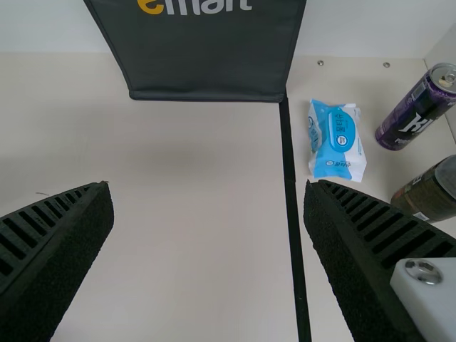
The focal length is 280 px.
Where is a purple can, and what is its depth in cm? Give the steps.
Location: (431, 97)
Endpoints: (407, 94), (433, 121)
Size in pixels = sqrt((433 - 407)^2 + (121 - 94)^2) = 37 px
Actual size ≈ 5.5 cm
Distance from the camera = focal length * actual size / size in pixels = 280 * 5.5 / 37 = 41.6 cm
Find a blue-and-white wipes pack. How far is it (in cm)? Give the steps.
Location: (338, 156)
Endpoints: (336, 106), (337, 176)
Size in pixels = sqrt((337 - 336)^2 + (176 - 106)^2) = 70 px
Actual size ≈ 12.1 cm
Distance from the camera = focal length * actual size / size in pixels = 280 * 12.1 / 70 = 48.4 cm
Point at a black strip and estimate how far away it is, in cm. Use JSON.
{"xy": [286, 142], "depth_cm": 50.7}
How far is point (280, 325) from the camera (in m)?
0.382
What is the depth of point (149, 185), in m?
0.468
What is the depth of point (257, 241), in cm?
43.1
